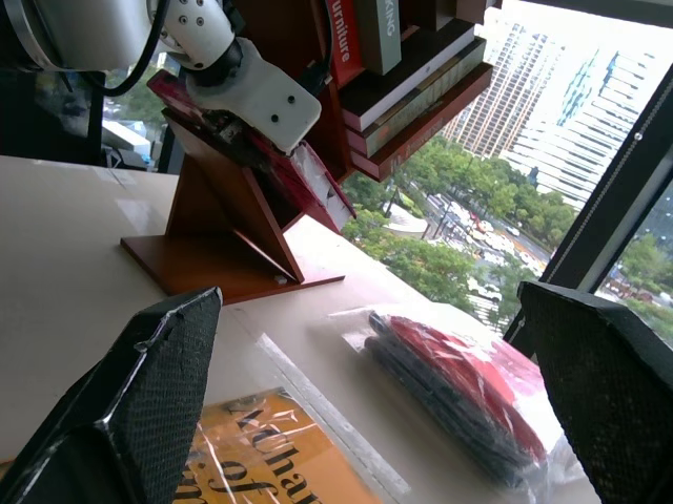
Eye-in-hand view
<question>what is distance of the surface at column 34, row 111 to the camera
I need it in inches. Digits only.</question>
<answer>33.3</answer>
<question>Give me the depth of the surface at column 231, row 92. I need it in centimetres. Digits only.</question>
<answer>28.4</answer>
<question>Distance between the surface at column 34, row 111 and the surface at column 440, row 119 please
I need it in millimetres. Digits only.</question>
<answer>855</answer>
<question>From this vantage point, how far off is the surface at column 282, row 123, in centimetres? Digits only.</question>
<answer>28.3</answer>
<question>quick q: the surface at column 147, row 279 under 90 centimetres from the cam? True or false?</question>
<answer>true</answer>
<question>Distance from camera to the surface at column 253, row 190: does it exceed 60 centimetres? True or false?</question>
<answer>false</answer>
